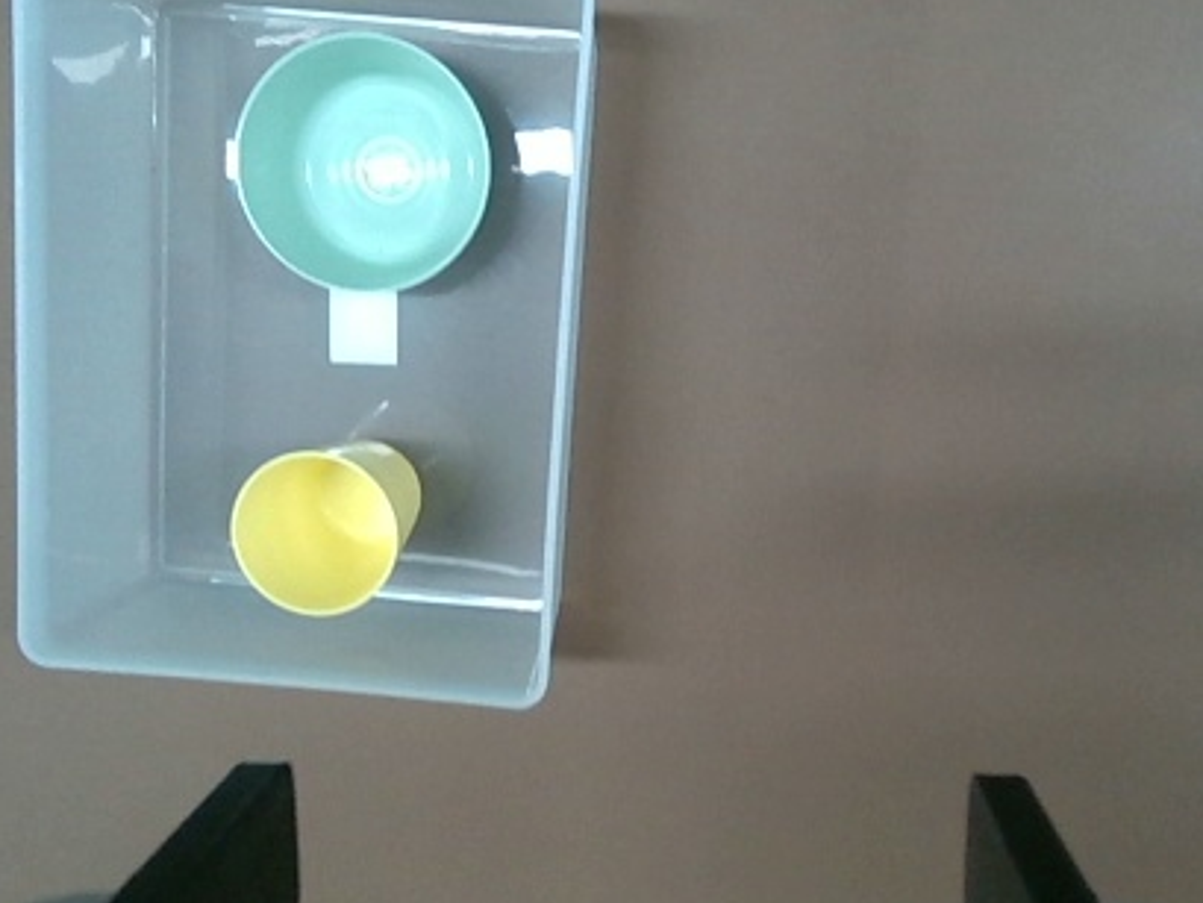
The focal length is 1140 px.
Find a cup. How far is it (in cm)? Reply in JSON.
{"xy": [322, 513], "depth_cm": 56.4}
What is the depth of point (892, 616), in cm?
60.5
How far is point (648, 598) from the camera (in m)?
0.606
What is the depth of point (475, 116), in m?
0.529
